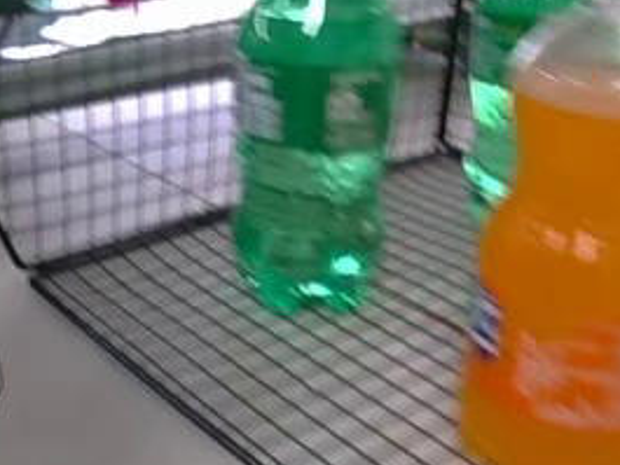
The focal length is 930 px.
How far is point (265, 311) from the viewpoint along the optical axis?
0.384 metres

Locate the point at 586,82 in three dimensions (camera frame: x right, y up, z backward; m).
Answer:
(0.065, 0.035, -0.235)

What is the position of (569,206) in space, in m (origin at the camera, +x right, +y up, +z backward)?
(0.064, 0.006, -0.241)

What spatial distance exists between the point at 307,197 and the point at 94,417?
0.373 feet

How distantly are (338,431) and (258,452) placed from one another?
0.098 feet

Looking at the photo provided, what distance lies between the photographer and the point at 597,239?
241 millimetres

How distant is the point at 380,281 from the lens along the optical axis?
416mm

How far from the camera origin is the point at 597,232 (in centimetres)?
24.1

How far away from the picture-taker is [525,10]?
403mm

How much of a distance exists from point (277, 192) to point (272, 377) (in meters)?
0.069

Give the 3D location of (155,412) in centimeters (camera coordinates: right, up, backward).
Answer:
(-5.4, -6.2, -31.1)

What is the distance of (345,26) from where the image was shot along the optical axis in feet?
1.085

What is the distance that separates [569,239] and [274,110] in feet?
0.435

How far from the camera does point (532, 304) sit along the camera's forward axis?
0.247 meters

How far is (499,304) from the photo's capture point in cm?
25.4

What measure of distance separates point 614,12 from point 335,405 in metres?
0.154

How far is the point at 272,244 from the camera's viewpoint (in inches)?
14.07
